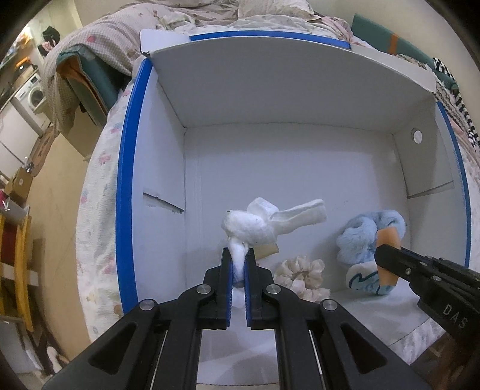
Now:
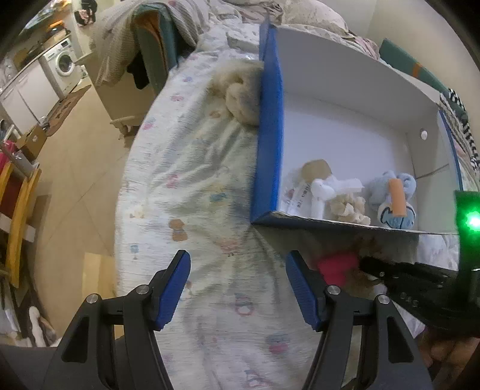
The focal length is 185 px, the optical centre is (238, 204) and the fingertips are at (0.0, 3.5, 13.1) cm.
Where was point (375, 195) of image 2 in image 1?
[344, 254]
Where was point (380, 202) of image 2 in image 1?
[350, 263]
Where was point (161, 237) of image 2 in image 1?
[111, 322]
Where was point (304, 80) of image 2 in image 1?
[227, 103]
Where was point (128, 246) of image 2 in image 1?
[91, 327]
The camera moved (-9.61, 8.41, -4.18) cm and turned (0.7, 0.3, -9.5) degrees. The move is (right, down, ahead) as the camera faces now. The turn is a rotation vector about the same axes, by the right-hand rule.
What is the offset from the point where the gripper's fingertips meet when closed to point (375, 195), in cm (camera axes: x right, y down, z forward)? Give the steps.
Match in image 1: (344, 254)
Lens distortion: too large to triangulate
Depth ~ 20.9 cm
Right of the camera ~ 19.4 cm
Down from the camera ~ -1.2 cm
Offset = (right, down, depth) - fingertips = (19.4, -1.2, 20.9) - (0.0, 3.5, 13.1) = (19.4, -4.7, 7.8) cm
Between the fingers? no
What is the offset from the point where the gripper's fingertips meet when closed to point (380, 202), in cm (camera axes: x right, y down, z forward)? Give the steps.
Match in image 1: (350, 263)
Lens distortion: too large to triangulate
Depth ~ 20.3 cm
Right of the camera ~ 20.0 cm
Down from the camera ~ -0.3 cm
Offset = (right, down, depth) - fingertips = (20.0, -0.3, 20.3) - (0.0, 3.5, 13.1) = (20.0, -3.8, 7.2) cm
Between the fingers? no
